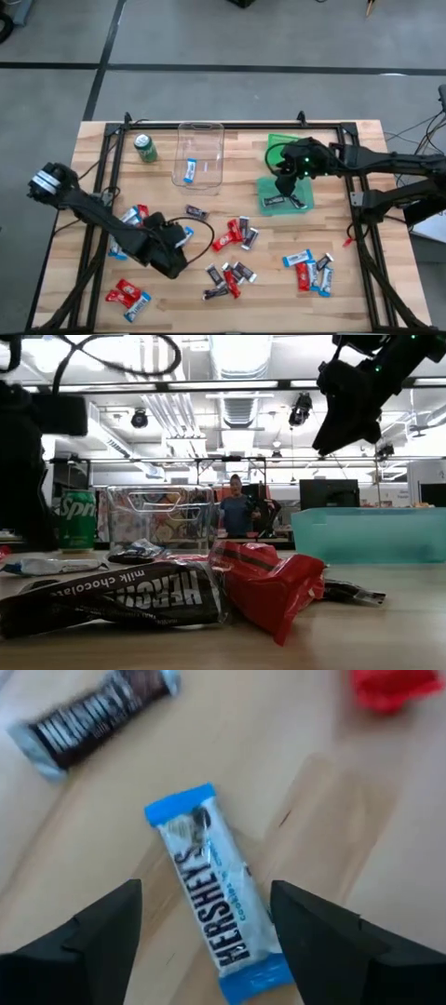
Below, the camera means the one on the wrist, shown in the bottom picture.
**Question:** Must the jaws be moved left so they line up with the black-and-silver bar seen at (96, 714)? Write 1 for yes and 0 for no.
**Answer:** 1

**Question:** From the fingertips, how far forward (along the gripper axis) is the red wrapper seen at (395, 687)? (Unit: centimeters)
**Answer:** 4.3 centimeters

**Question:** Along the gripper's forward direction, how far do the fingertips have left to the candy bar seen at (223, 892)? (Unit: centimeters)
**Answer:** 1.4 centimeters

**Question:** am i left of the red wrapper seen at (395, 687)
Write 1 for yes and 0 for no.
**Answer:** 1

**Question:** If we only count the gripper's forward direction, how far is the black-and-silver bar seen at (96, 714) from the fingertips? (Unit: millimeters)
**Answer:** 59 millimeters

